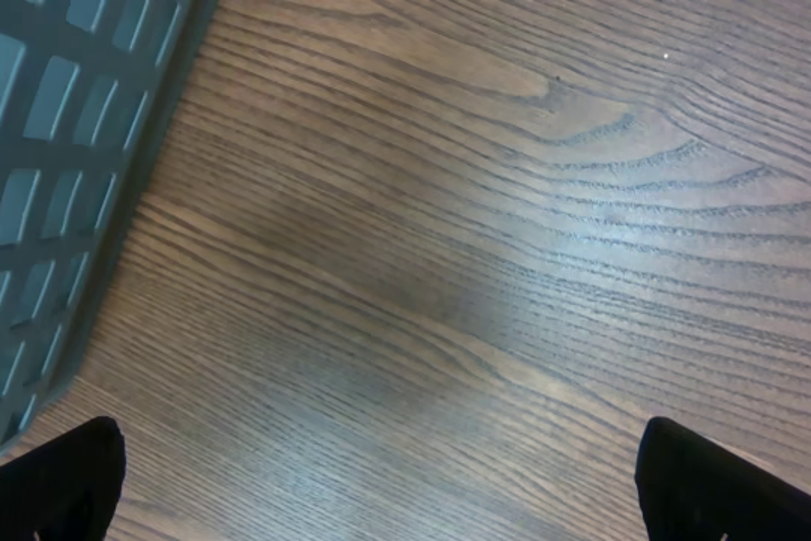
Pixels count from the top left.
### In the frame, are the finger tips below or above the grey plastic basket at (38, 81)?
below

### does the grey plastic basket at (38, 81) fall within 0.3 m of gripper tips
yes

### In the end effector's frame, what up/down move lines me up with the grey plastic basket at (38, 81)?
up by 0.060 m

